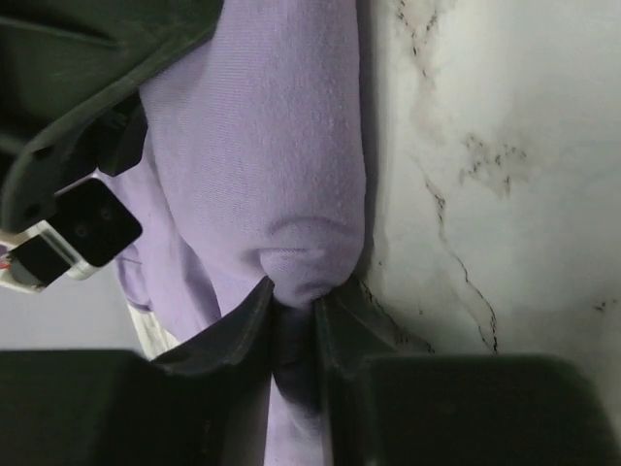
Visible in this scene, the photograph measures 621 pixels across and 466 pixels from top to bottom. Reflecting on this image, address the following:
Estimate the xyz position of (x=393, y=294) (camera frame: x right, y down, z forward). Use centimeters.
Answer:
(2.6, 1.9, 12.4)

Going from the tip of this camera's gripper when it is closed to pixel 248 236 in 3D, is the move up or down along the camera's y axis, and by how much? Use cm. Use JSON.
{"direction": "up", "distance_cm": 1.9}

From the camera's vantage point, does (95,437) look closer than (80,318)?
Yes

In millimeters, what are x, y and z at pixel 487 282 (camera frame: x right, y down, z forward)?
(44, 11, 96)

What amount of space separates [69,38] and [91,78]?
0.011 metres

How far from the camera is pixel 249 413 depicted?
2.95 inches

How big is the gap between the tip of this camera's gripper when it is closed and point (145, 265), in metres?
0.203

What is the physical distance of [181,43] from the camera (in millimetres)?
105

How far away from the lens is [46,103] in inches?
4.73

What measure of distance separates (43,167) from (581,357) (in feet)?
0.559

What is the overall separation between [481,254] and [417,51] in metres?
0.053

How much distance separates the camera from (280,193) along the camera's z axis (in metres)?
0.109

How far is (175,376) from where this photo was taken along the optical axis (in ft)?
0.138

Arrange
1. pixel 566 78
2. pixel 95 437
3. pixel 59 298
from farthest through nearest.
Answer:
pixel 59 298 > pixel 566 78 > pixel 95 437

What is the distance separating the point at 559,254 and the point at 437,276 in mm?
33

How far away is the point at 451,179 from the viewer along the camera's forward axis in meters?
0.096

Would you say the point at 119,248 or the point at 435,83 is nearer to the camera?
the point at 435,83

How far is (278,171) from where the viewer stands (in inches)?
4.24

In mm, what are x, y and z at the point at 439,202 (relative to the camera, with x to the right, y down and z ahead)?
(33, -9, 101)

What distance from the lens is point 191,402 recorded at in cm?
4.8

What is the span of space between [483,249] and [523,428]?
0.232ft

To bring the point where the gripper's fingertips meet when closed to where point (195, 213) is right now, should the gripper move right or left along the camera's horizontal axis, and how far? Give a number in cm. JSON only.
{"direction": "left", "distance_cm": 3.4}

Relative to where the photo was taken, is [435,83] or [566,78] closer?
[566,78]

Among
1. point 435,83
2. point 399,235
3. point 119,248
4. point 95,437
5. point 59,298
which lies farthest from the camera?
point 59,298

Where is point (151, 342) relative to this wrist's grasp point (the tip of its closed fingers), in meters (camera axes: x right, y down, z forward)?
(-0.207, 0.120, 0.352)

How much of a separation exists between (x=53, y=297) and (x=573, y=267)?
0.622 meters

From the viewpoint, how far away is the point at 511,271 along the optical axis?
9.0 centimetres
